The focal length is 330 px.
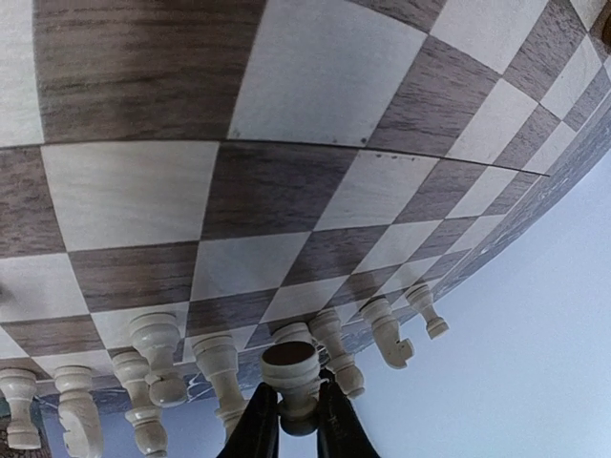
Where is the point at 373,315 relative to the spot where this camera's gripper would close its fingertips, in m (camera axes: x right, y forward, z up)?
(0.040, 0.071, 0.007)

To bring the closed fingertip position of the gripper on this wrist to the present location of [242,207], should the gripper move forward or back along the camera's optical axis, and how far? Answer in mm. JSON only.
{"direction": "back", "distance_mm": 24}

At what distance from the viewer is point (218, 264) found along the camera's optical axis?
84mm

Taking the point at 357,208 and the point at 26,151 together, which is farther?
the point at 357,208

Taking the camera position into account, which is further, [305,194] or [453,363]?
[453,363]

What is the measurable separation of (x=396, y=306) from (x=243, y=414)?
5.87 inches

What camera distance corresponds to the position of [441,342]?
45.8 cm

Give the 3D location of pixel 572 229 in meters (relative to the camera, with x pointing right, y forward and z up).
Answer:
(0.348, 0.312, 0.000)

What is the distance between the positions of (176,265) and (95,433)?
0.081 meters

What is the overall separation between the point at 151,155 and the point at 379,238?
0.080 metres

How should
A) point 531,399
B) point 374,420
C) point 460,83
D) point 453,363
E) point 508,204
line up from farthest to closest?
point 374,420 > point 453,363 > point 531,399 > point 508,204 > point 460,83

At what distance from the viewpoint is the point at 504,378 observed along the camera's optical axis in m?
0.370

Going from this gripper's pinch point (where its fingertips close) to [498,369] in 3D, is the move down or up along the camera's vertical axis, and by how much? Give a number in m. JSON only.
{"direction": "down", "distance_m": 0.149}

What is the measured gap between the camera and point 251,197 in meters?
0.068

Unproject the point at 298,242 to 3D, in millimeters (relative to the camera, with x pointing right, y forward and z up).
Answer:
(1, 91, -4)

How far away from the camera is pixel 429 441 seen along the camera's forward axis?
1.481 ft

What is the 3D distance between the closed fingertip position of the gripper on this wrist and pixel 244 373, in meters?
0.288

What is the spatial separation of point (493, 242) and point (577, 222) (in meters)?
0.149

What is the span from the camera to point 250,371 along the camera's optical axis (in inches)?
13.80

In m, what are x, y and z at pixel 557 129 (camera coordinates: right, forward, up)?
(0.105, 0.098, 0.040)

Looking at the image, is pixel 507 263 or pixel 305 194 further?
pixel 507 263

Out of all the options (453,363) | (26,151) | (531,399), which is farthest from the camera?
(453,363)

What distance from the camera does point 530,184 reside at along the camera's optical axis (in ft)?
0.436

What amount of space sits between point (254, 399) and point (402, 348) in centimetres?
9.8

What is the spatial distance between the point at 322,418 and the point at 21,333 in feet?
0.306

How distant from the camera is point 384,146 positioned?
0.234 feet

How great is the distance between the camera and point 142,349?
3.46 inches
